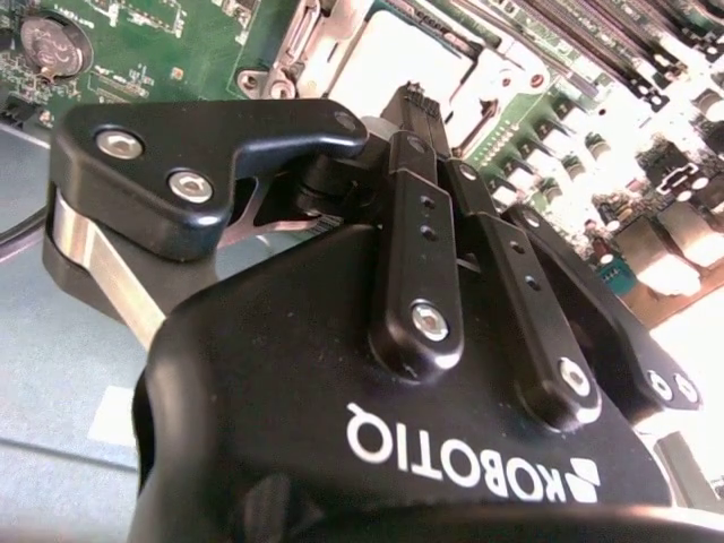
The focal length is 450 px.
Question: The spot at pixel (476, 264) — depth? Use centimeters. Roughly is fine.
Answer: around 9 cm

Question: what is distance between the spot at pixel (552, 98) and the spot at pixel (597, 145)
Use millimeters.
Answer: around 30 mm

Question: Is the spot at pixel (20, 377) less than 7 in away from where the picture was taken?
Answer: yep

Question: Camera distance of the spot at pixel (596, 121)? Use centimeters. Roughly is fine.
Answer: around 18 cm

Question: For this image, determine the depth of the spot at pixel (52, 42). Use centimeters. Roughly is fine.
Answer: around 16 cm

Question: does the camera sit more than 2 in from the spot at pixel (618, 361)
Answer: yep

